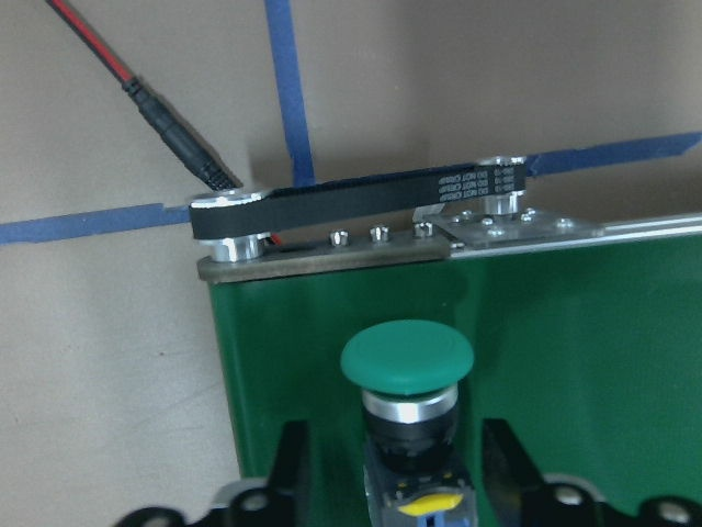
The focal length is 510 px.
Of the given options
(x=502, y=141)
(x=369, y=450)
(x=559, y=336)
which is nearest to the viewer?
(x=369, y=450)

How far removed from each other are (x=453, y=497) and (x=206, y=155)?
16.0cm

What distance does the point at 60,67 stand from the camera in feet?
0.67

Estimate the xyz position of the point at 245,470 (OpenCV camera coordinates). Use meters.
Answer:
(-0.039, 0.072, 0.180)

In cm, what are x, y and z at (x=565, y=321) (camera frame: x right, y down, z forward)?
(7.3, 1.9, 17.5)

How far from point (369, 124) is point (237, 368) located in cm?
11.9

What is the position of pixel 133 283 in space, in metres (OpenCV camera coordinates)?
(-0.100, 0.008, 0.229)

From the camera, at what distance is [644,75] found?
0.23m

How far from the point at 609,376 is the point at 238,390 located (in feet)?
0.43

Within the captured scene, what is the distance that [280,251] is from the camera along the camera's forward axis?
0.17 metres

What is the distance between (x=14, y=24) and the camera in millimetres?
199

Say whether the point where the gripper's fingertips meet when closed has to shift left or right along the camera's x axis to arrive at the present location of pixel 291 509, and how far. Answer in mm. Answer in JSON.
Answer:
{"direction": "left", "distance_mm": 26}

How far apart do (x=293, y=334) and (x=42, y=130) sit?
141 mm

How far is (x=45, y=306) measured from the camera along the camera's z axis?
8.98 inches

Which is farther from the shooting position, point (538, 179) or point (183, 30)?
point (538, 179)

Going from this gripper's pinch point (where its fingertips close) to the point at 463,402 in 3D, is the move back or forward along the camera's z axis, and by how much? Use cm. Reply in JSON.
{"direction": "forward", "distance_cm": 1.9}

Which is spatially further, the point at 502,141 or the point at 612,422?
the point at 502,141

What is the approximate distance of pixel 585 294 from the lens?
0.17 m

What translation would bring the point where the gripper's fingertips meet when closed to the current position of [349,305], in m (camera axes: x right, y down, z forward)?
(-0.014, -0.044, 0.005)

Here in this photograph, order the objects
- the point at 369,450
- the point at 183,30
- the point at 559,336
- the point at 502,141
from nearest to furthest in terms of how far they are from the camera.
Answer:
the point at 369,450, the point at 559,336, the point at 183,30, the point at 502,141

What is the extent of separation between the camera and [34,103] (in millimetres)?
207

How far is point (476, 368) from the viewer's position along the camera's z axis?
17.7 centimetres

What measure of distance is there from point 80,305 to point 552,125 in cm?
22.8

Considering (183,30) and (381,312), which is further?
(183,30)

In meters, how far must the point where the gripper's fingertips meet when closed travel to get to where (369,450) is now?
0.01

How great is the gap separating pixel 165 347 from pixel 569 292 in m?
0.18

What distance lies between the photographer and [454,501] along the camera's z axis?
13.5 cm
